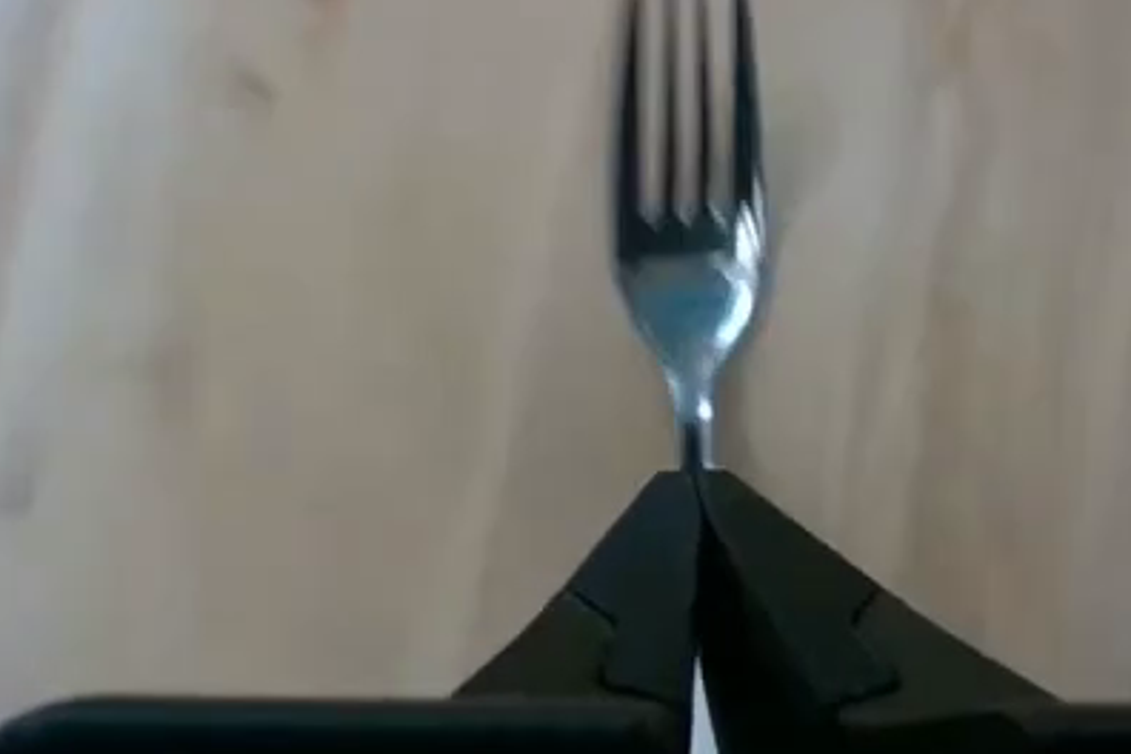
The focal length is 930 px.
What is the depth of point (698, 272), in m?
0.14
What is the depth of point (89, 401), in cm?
14.3
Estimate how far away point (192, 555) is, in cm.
14.1
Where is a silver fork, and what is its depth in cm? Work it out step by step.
Pixel: (689, 249)
Opposite edges: (616, 219), (765, 213)
Apparent span = √((765 - 616)² + (219 - 213)²) = 149 px
Actual span ≈ 2.2 cm
Depth = focal length · actual span / apparent span = 930 · 2.2 / 149 = 13.7 cm
